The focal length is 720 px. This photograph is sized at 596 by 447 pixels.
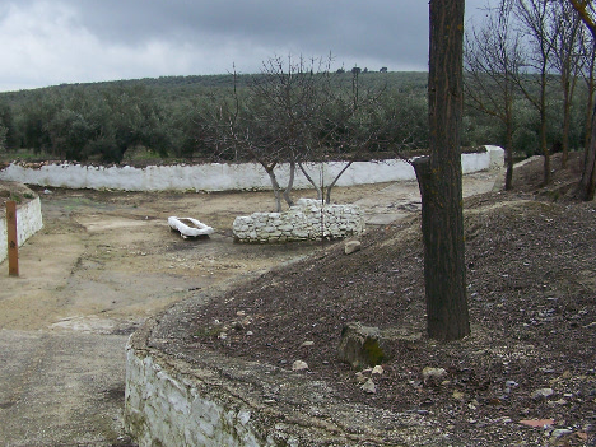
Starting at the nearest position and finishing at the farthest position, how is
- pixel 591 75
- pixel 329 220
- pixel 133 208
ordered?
pixel 591 75 → pixel 329 220 → pixel 133 208

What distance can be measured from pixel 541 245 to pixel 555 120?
24.7m

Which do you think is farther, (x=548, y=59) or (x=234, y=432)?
(x=548, y=59)

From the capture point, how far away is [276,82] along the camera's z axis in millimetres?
21009

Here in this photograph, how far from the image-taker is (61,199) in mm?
27494

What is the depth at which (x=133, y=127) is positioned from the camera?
35.5 metres

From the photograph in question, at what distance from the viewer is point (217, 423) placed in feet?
14.4

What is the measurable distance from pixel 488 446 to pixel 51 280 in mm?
11928

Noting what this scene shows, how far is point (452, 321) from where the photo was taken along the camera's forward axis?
479cm

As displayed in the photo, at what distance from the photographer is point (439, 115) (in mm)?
4644

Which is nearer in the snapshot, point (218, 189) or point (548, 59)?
point (548, 59)

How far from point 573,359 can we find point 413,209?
61.8 feet

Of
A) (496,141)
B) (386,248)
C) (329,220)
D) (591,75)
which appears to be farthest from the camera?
(496,141)

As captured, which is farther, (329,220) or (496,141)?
(496,141)

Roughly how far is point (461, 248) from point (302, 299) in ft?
7.56

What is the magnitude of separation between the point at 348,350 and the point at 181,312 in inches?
105

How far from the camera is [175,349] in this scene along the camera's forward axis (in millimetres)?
5736

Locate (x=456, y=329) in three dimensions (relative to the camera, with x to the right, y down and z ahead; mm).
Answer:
(1017, 685, 4797)

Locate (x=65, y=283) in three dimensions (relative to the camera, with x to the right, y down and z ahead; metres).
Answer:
(-4.52, 1.17, 13.69)

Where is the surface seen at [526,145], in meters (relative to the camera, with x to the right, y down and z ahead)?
(9.69, -3.31, 32.10)

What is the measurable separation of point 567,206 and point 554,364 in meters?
4.19

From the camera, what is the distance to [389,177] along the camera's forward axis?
30875 mm

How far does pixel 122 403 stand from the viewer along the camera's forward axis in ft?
22.0
